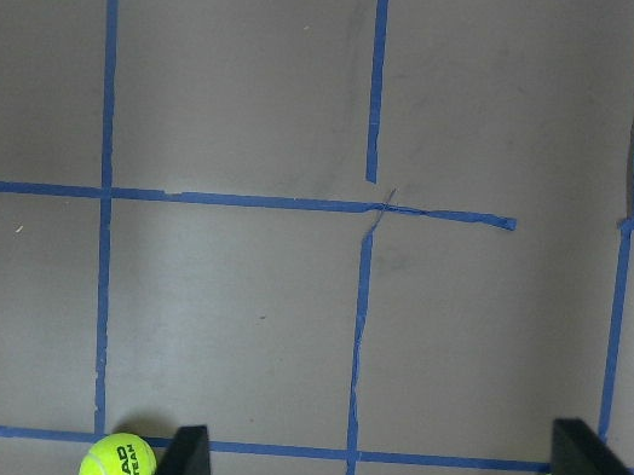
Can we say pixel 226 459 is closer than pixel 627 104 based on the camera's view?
No

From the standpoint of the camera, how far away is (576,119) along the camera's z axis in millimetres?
496

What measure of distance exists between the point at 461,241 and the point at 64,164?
1.217 ft

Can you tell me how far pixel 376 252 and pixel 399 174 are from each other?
0.074 m

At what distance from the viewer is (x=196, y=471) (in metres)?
0.134

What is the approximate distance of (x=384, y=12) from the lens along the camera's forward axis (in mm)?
497

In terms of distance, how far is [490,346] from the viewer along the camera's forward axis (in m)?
0.518

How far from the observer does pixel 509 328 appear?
20.28 inches

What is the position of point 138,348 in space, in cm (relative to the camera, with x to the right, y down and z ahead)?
(-16.7, 10.5, 53.4)

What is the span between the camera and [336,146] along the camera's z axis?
509 mm

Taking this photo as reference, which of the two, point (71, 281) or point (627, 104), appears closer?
point (627, 104)

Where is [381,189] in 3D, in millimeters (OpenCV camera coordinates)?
(59, -44, 510)

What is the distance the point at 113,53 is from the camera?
0.512 meters

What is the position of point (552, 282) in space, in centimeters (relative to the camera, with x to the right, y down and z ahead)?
(21.6, 4.1, 51.0)

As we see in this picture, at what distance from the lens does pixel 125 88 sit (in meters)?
0.514

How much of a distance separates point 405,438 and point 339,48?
0.365 meters

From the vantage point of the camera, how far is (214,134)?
514mm

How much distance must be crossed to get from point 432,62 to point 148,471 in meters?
0.444

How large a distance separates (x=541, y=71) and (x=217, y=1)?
0.972 ft

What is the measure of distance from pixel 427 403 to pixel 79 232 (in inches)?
14.22
